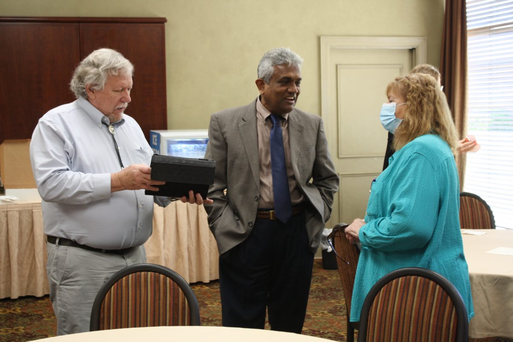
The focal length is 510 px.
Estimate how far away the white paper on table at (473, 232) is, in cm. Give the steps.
Edge pixels: (460, 231), (486, 233)
Actual size ≈ 16.2 cm
Size in the image = √((486 − 460)² + (233 − 231)²) = 26 px
Depth = focal length × actual size ÷ size in the image = 510 × 16.2 ÷ 26 = 317.8 cm
